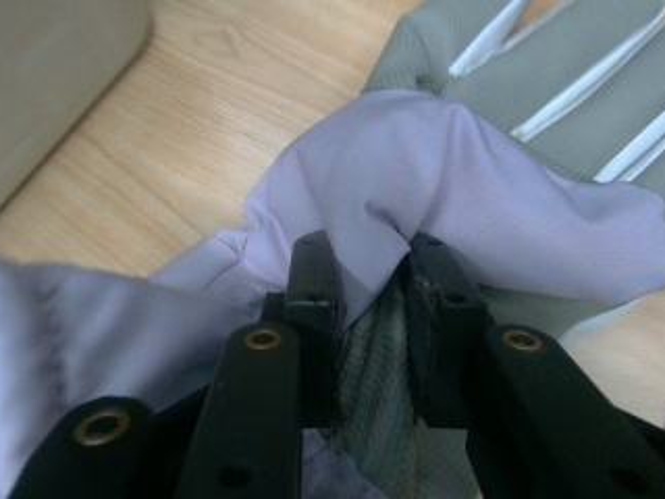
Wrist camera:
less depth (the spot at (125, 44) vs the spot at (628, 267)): spot at (628, 267)
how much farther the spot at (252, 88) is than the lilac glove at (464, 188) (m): 0.074
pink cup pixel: No pink cup in this image
